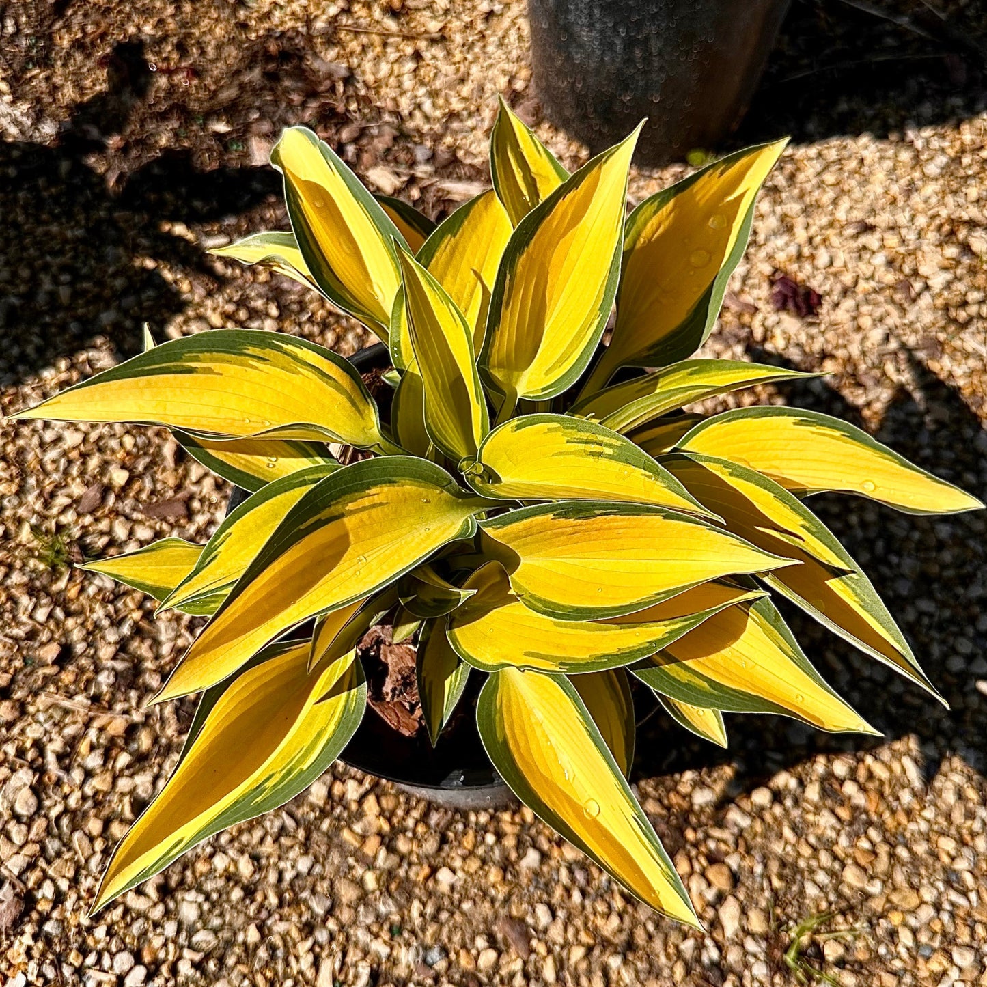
* **the hosta plant at x=501, y=501 distance from viewpoint:** 561 millimeters
* **the dark plastic planter at x=419, y=758 z distance from camera:** 663 millimeters
* **measured distance pixel x=505, y=339 to the hosta plant at x=501, y=501:** 76 millimeters
* **line length the dark plastic planter at x=419, y=758 to the yellow leaf at x=228, y=391:** 210 millimeters
* **pixel x=615, y=468 ↔ pixel x=450, y=757 distance:** 212 millimeters
